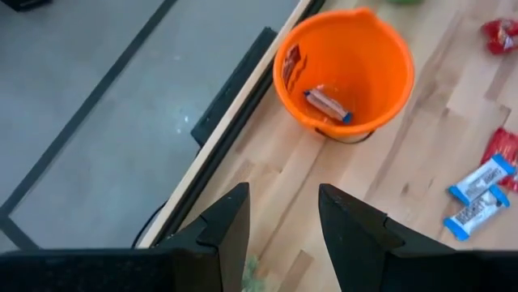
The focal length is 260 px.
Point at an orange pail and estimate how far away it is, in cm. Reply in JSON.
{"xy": [344, 68], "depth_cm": 41.3}
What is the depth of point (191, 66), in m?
1.460
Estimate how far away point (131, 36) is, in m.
1.562
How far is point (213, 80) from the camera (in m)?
1.423
